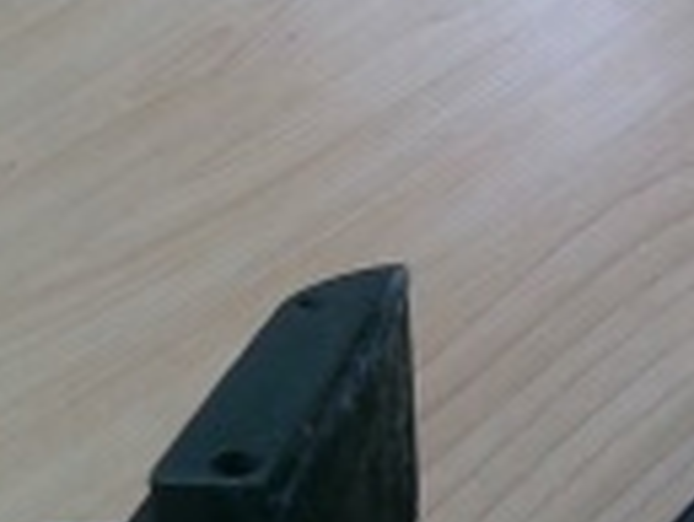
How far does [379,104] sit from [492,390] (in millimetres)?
105

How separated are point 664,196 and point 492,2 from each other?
0.322 feet

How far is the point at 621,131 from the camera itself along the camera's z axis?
0.291 meters

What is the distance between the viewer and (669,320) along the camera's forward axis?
0.814 feet

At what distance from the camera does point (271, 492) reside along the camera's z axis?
73 mm

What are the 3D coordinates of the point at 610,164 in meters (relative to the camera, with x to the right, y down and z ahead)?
(0.066, -0.024, 0.285)

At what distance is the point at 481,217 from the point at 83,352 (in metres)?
0.101

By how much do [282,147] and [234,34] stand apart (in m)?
0.060

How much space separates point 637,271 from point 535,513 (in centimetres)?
6.4

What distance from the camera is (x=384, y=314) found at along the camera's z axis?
0.321ft

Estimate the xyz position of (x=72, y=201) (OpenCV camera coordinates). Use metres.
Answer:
(-0.072, -0.016, 0.342)

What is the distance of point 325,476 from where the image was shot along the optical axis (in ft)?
0.265

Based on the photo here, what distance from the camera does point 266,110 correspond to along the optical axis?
0.342 meters

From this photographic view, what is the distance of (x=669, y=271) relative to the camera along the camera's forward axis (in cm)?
25.7

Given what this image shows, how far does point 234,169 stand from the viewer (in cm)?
33.0

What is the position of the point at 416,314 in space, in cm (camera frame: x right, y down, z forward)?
(1.7, 1.2, 27.3)

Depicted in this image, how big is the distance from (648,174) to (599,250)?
1.00 inches

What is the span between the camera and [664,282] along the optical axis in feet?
0.836
